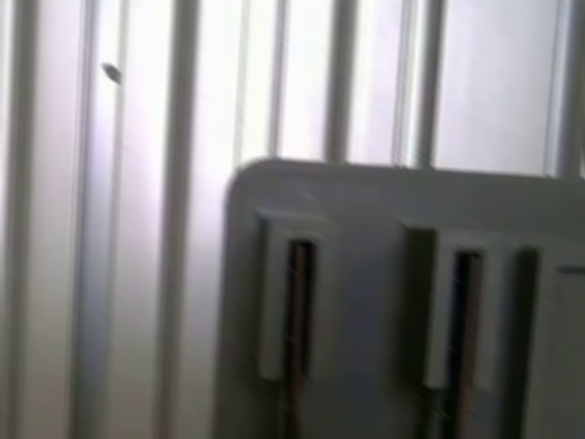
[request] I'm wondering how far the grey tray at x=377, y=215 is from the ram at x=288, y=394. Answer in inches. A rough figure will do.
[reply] 2
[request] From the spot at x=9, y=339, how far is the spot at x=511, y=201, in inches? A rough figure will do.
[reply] 5
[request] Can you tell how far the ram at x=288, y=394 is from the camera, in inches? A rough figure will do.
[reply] 7
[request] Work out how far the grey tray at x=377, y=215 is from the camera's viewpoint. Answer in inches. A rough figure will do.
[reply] 7
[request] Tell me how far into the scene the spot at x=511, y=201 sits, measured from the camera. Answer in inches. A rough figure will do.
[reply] 7
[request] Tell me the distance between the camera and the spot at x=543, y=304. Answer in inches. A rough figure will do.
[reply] 7
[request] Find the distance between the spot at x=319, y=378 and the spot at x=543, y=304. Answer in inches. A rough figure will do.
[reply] 2
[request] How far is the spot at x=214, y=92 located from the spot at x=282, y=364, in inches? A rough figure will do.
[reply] 3
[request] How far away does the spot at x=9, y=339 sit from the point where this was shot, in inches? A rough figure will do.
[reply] 7
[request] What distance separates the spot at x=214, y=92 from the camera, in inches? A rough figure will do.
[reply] 7
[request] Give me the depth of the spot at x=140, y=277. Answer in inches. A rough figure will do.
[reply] 7
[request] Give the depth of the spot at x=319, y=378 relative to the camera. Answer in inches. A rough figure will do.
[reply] 7
